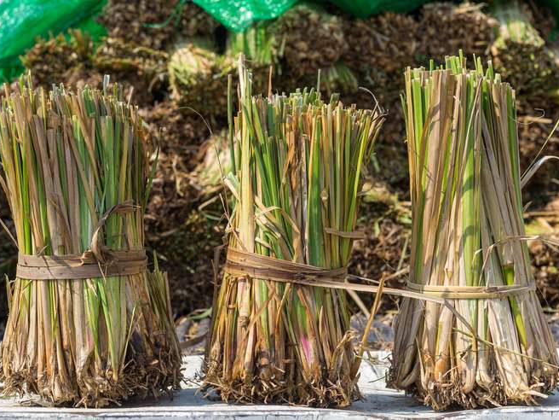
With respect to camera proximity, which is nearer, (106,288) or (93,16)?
(106,288)

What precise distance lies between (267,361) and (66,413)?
420mm

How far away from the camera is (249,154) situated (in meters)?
1.52

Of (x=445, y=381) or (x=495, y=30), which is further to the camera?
(x=495, y=30)

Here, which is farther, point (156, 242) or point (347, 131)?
point (156, 242)

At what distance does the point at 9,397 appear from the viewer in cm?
158

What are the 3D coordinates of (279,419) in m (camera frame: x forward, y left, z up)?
(1.39, 0.00, -0.42)

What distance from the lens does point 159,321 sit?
159 cm

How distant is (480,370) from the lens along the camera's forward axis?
1455 mm

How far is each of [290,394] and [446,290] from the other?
40 cm

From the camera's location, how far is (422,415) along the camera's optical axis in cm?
144

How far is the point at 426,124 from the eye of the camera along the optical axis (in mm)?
1512

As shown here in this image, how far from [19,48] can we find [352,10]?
168 centimetres

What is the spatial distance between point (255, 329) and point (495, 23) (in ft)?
8.15

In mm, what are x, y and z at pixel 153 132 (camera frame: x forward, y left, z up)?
(3295, 599, 367)

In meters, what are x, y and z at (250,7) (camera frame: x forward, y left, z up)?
(3.15, 0.13, 0.92)

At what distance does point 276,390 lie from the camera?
1469 mm

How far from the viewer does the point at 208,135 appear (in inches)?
138

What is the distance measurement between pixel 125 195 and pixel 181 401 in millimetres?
486

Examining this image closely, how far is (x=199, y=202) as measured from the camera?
11.0 ft

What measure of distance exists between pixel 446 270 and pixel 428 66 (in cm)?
206
